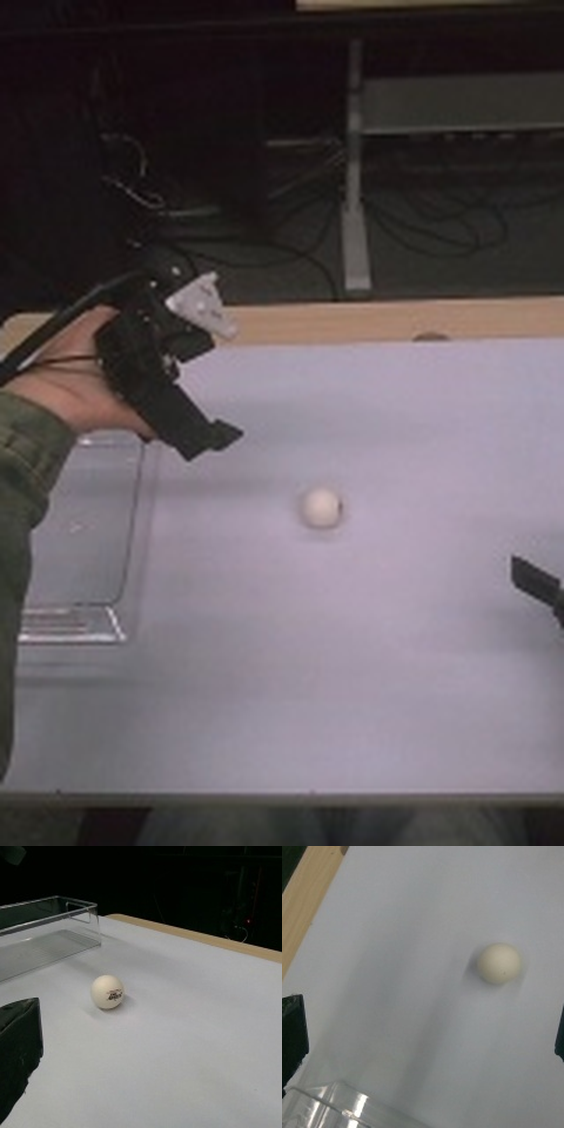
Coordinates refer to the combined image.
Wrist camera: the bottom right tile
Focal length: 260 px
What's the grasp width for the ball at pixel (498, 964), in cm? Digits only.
3.9
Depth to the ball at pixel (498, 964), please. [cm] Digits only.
22.9
